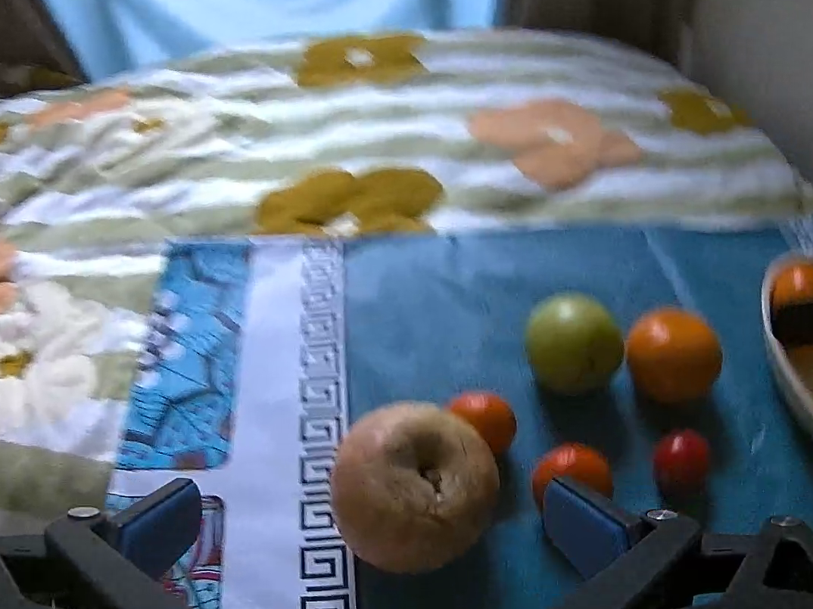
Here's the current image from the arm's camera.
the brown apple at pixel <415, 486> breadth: 68 millimeters
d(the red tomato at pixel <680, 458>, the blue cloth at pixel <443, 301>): 174 millimeters
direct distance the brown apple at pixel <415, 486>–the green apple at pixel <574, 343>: 123 millimeters
